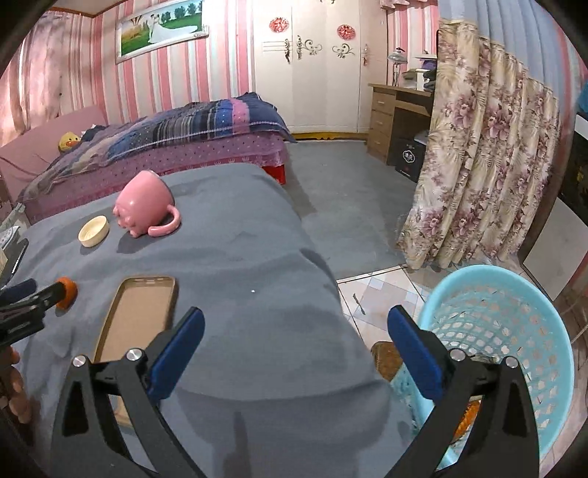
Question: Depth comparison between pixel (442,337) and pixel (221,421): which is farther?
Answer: pixel (442,337)

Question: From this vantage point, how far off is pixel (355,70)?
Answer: 1.961 m

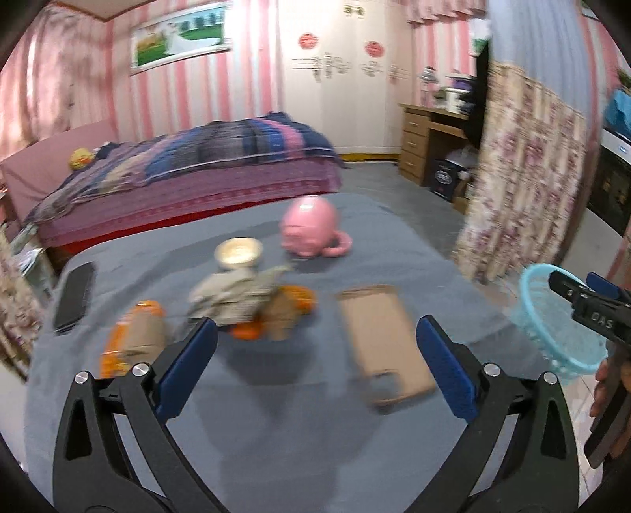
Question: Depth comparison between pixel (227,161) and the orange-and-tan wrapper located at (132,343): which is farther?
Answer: pixel (227,161)

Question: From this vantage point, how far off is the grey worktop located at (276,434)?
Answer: 0.161 m

